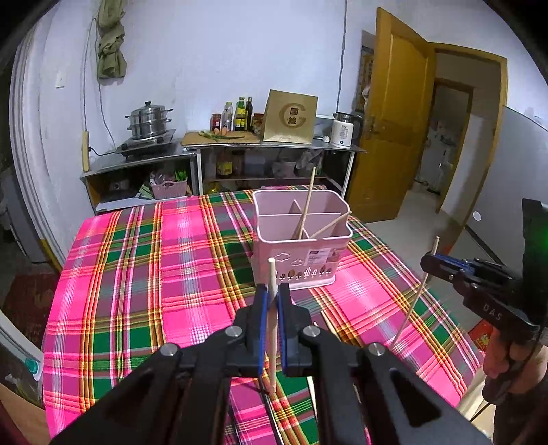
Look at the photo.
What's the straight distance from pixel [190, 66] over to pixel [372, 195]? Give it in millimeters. My estimate is 1779 mm.
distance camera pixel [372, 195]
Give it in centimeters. It's about 167.5 cm away.
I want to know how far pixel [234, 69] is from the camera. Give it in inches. 44.3 in, roughly.
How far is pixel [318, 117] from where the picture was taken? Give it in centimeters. About 128.5 cm from the camera.
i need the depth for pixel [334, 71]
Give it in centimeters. I'd say 127.3 cm.
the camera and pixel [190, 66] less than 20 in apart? No.
